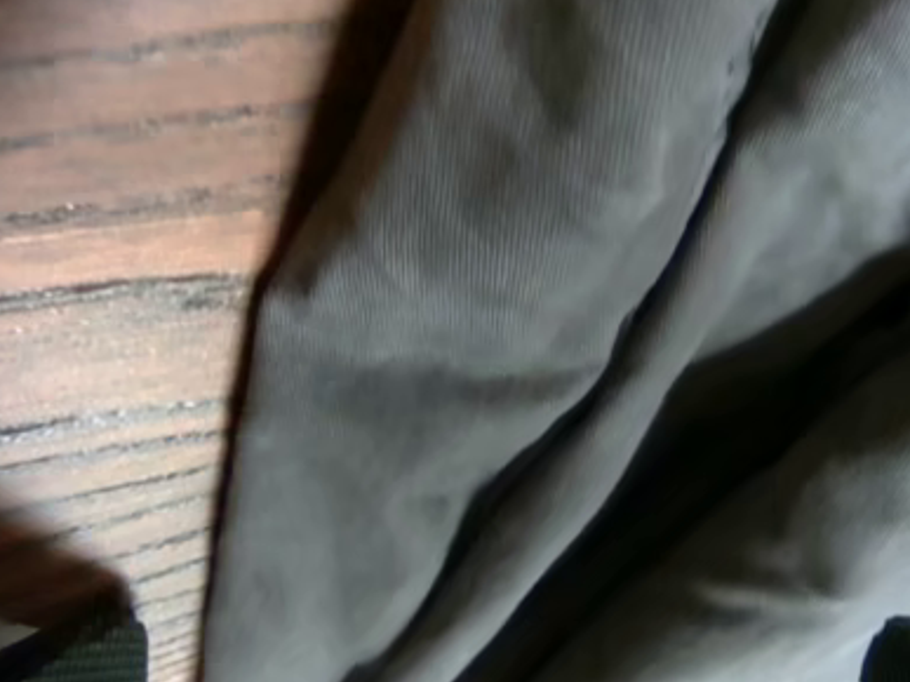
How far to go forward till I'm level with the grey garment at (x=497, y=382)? 9 millimetres
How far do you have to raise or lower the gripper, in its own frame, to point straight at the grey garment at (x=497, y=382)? up: 32 millimetres
